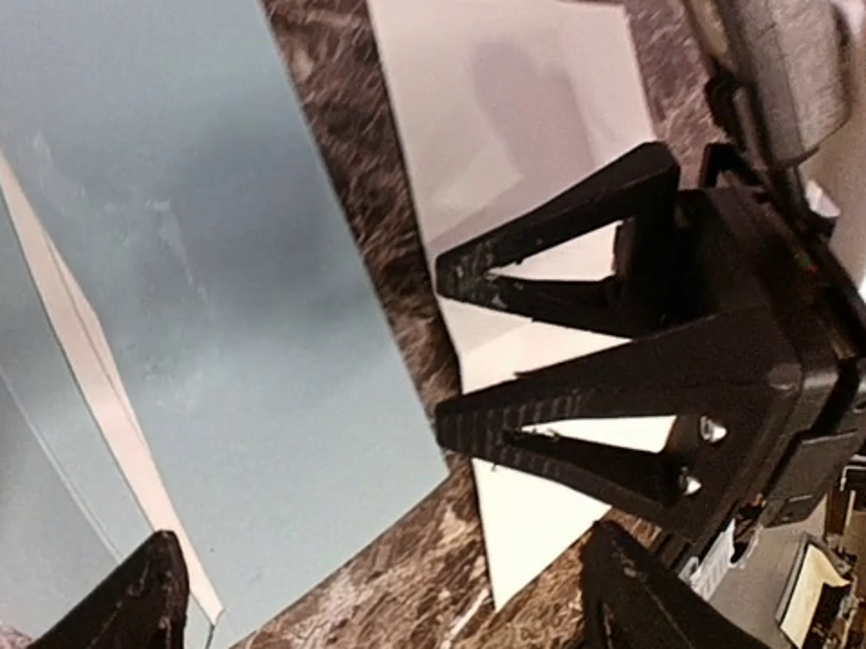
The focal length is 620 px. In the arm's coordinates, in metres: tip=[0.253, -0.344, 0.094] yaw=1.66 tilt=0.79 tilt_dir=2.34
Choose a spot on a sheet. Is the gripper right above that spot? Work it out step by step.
Sheet: pixel (515, 91)
Spot straight below the gripper: (193, 443)
Error right in the image ≈ 0.139 m
Error up in the image ≈ 0.119 m
Image right, in the arm's axes = (cos(yaw), sin(yaw)) = (cos(1.66), sin(1.66)) = (-0.089, 0.996)
Image up, in the arm's axes = (-sin(yaw), cos(yaw)) = (-0.996, -0.089)
Move = error right × image right + error up × image up = 0.139 × (-0.089, 0.996) + 0.119 × (-0.996, -0.089) = (-0.131, 0.128) m
Goal = tip + move = (0.253, -0.344) + (-0.131, 0.128) = (0.122, -0.216) m
Length of the move = √((-0.131)² + 0.128²) = 0.183 m
Lined up (within 0.02 m)? 0.183 ≥ 0.02, so no
